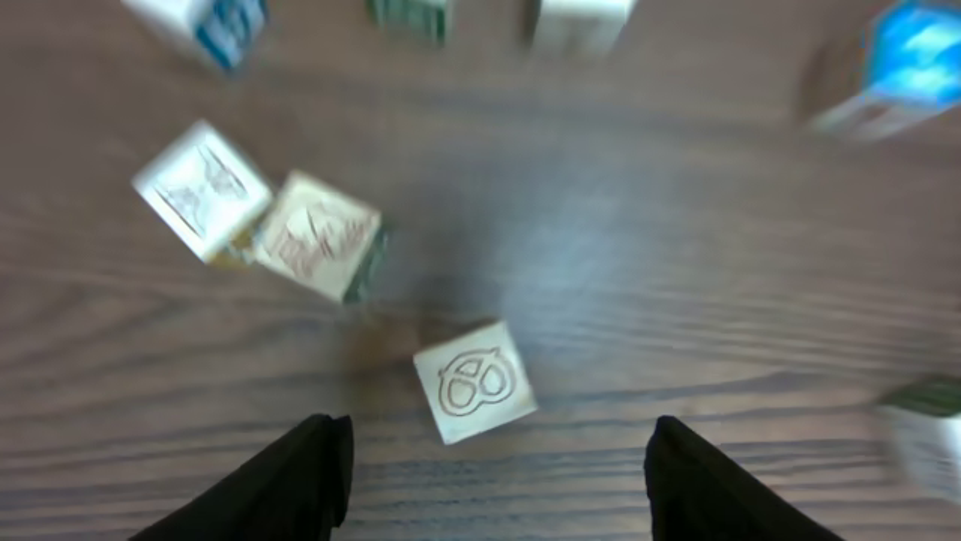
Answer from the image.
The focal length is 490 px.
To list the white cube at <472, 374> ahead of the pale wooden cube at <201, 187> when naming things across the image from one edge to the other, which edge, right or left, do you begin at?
right

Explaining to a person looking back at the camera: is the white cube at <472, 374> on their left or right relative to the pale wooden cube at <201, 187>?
left

